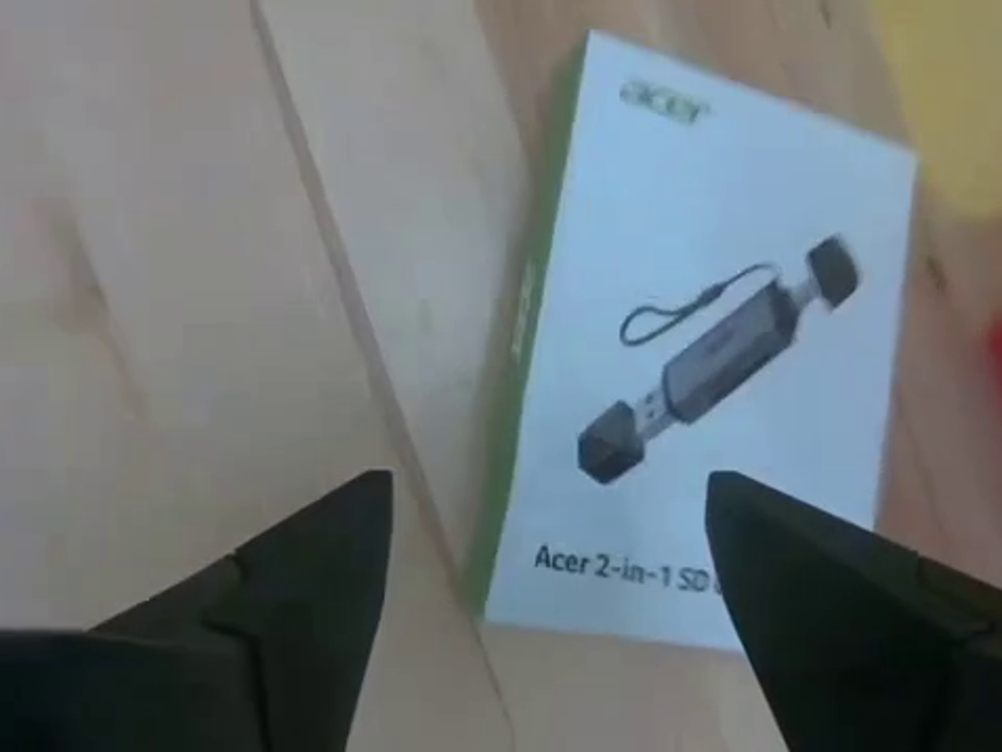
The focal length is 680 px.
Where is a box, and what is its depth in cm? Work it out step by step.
Position in the image: (702, 351)
Opposite edges: (656, 640), (751, 89)
Apparent size = sqrt((751 - 656)**2 + (640 - 89)**2) = 559 px
Actual size ~ 11.6 cm
Distance from the camera = focal length * actual size / apparent size = 680 * 11.6 / 559 = 14.1 cm
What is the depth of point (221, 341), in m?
0.127
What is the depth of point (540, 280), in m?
0.131
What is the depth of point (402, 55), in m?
0.141
